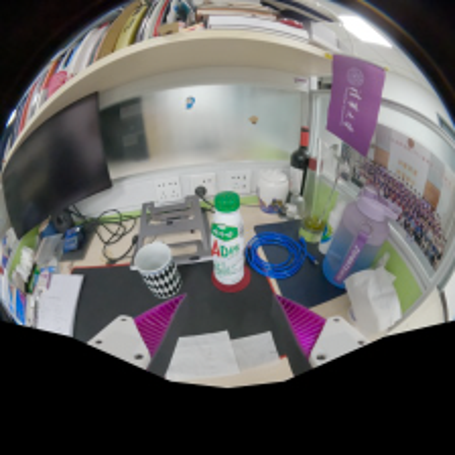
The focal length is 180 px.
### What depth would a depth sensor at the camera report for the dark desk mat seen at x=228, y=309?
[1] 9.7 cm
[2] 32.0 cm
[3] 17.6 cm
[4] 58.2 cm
2

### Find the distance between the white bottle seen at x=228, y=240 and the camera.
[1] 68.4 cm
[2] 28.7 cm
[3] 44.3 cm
2

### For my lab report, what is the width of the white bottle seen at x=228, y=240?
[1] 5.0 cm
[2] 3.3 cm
1

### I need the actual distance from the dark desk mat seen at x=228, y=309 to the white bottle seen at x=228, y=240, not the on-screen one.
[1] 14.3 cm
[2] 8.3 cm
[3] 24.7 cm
1

